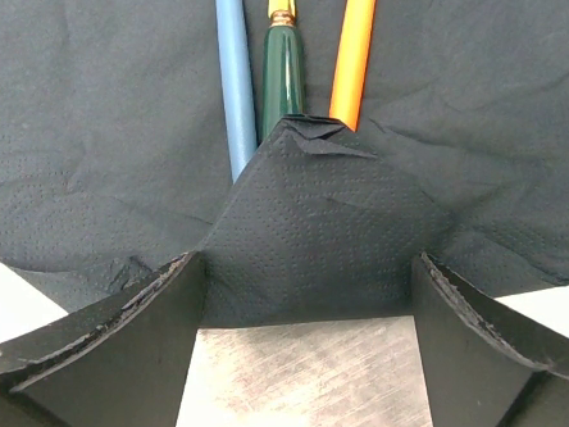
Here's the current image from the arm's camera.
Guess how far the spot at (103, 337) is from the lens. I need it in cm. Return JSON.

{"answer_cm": 8.8}

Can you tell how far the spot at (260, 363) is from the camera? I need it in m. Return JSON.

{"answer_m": 0.155}

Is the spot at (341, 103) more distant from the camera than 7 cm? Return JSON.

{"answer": true}

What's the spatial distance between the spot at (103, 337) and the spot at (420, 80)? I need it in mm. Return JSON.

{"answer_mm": 114}

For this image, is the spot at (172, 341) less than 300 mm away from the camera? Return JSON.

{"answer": true}

